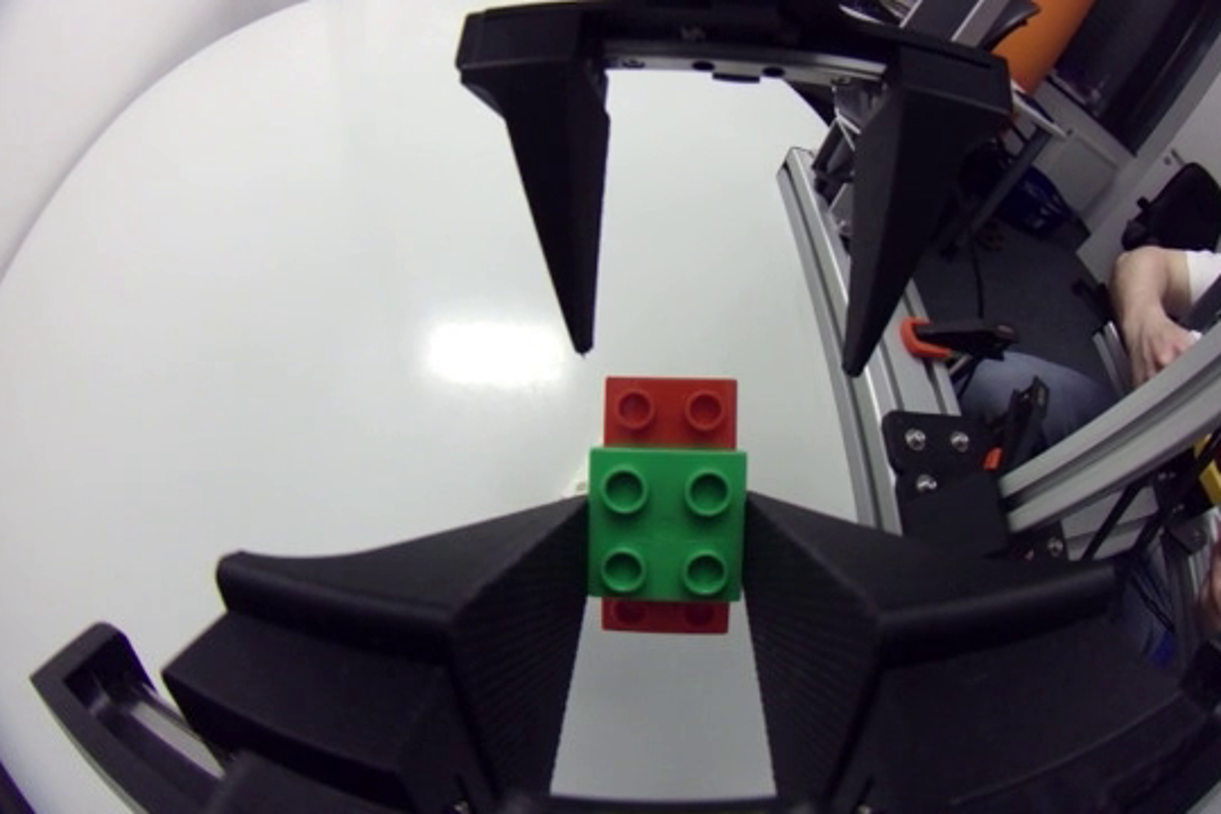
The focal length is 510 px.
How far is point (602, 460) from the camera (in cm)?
10.5
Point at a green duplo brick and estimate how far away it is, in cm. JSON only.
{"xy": [668, 494], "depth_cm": 10.4}
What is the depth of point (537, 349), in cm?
30.0
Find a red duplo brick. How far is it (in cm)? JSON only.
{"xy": [663, 410], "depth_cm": 12.5}
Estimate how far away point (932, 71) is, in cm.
10.1
